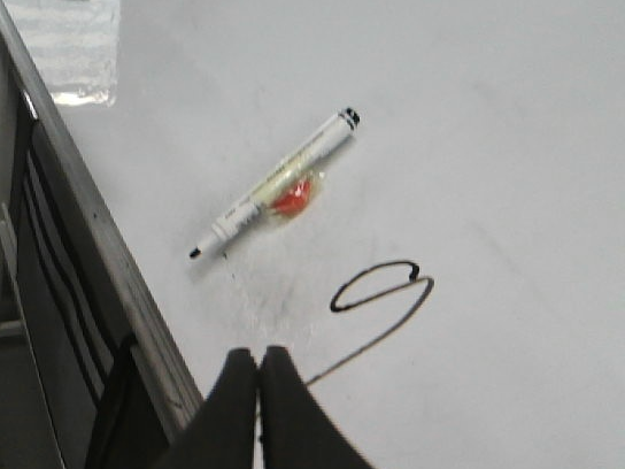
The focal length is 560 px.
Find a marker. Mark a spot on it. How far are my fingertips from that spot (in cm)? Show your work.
Where the fingertips would meet: at (265, 386), depth ≈ 11.7 cm
Marker: at (332, 133), depth ≈ 35.6 cm
Forward = object depth − fingertip depth = 35.6 − 11.7 = 23.9 cm
Right of the fingertips ≈ 4.4 cm
Down from the fingertips ≈ -9.5 cm
Distance = √(forward² + right² + down²) = √(23.9² + 4.4² + (-9.5)²) = 26.1 cm
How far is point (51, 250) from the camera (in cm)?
66.0
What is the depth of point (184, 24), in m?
0.511
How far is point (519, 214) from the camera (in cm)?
29.7
